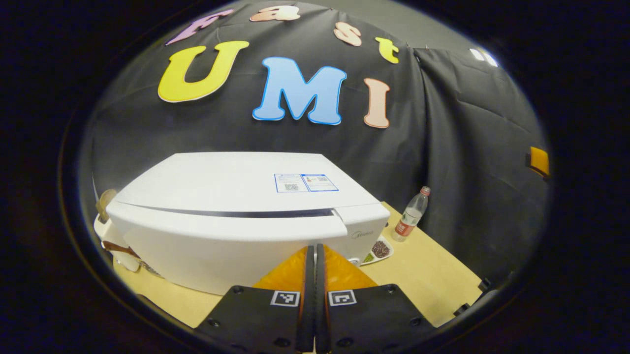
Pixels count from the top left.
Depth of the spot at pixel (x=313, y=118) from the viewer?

approx. 584 millimeters

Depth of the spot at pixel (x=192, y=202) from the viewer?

approx. 140 millimeters

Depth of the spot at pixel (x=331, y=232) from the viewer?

approx. 147 millimeters

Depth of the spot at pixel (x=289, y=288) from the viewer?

approx. 75 millimeters

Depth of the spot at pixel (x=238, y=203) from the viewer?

approx. 161 millimeters

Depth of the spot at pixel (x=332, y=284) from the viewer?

approx. 78 millimeters

